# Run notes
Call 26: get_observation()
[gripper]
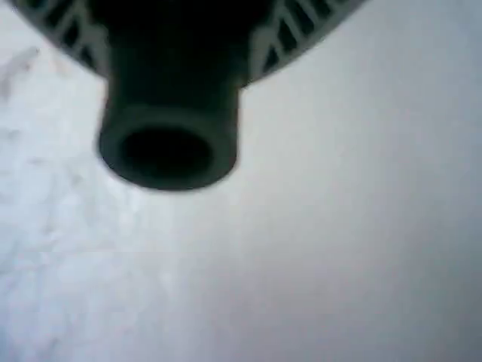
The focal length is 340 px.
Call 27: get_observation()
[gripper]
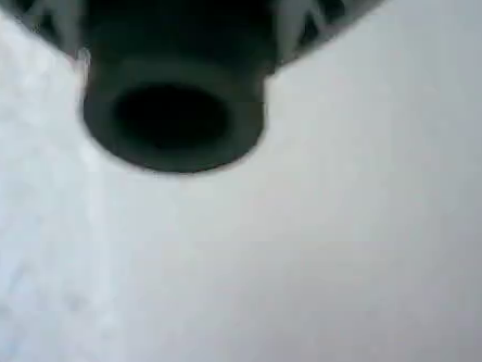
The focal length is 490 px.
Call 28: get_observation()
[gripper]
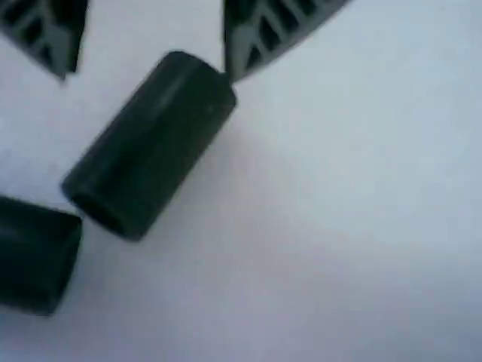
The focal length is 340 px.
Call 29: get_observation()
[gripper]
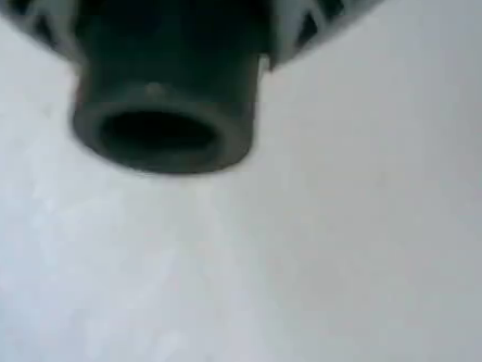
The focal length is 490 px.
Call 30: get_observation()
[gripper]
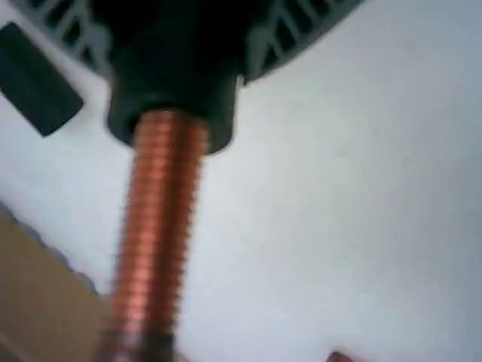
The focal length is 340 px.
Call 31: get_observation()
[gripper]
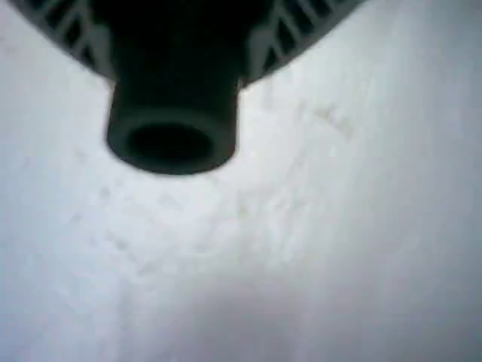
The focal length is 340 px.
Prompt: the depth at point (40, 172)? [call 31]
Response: roughly 19.6 cm

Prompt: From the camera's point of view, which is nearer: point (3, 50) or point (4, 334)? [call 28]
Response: point (3, 50)

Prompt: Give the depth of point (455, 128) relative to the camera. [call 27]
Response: roughly 19.0 cm

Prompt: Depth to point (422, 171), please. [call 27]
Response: roughly 19.5 cm

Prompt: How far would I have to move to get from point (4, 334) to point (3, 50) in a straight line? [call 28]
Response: roughly 17.7 cm

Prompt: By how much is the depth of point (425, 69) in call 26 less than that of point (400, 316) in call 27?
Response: 2.9 cm

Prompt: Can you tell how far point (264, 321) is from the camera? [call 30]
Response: roughly 23.5 cm

